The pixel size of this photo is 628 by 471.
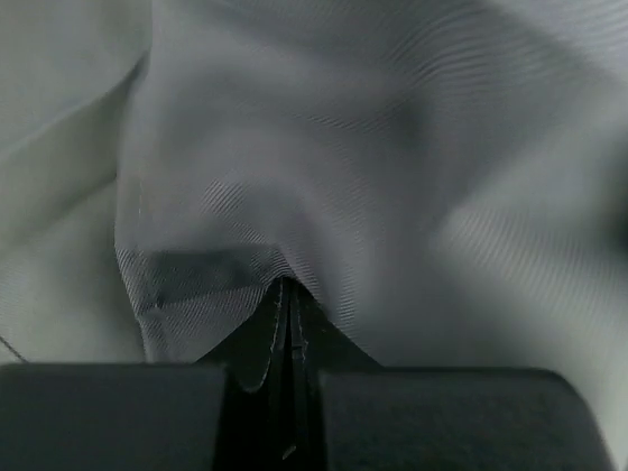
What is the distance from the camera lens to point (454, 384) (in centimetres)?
3.4

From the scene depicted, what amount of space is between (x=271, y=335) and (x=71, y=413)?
0.064m

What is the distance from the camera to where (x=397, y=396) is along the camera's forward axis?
33 mm

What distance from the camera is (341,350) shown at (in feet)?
0.285

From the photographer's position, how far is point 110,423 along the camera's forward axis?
0.101 feet

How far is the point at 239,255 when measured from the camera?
14.8 cm

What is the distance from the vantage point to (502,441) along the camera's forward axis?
0.031m

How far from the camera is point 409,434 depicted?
31mm

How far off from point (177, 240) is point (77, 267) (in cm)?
5.3

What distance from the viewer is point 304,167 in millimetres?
138

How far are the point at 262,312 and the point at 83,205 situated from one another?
10.2cm

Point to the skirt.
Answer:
(408, 174)

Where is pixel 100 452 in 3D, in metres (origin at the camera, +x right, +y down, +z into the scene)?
(-0.015, 0.015, 0.030)

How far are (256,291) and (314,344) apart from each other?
6.5cm

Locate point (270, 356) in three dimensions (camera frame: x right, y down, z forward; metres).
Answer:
(-0.008, 0.023, 0.083)
